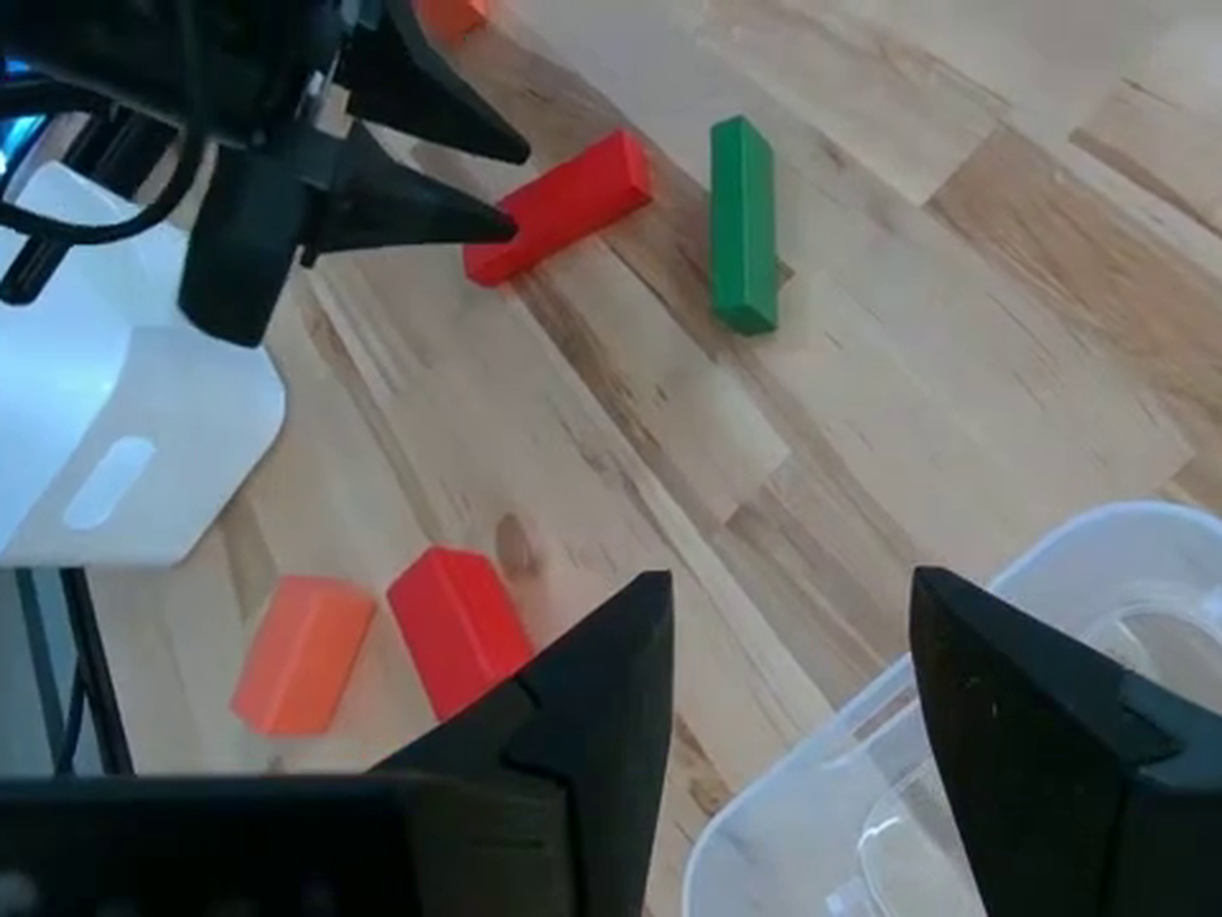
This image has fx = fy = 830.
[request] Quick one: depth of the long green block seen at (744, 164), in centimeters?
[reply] 29.5
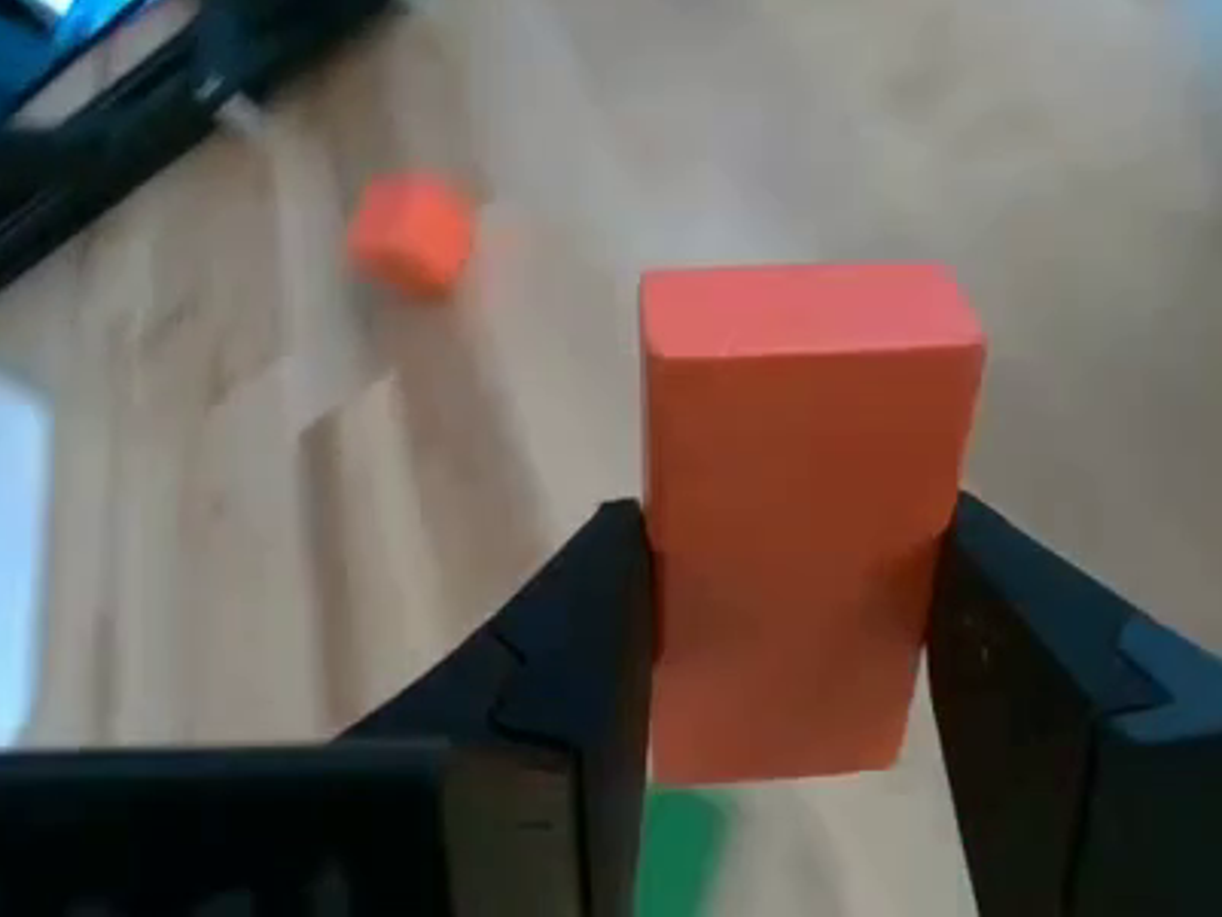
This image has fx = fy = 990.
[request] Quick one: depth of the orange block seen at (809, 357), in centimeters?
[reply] 8.8
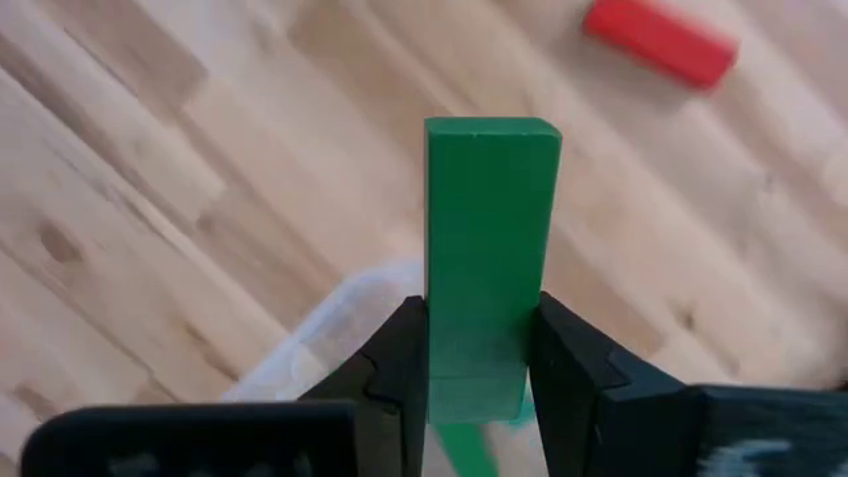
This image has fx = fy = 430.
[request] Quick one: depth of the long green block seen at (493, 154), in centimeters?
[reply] 8.2
